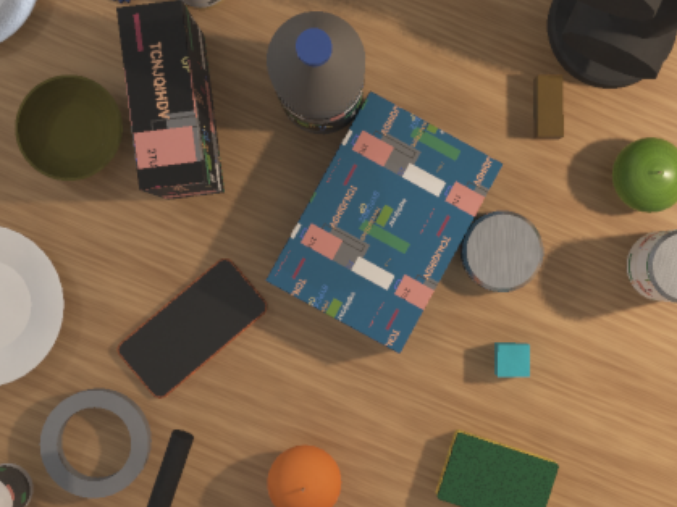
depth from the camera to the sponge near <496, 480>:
4.5 feet
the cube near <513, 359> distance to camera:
4.5 feet
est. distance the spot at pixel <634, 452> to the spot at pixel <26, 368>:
2.1 feet
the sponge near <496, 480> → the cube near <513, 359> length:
0.4 feet
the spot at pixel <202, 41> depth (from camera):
4.6 feet
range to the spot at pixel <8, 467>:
4.6 feet
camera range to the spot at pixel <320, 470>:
4.4 feet
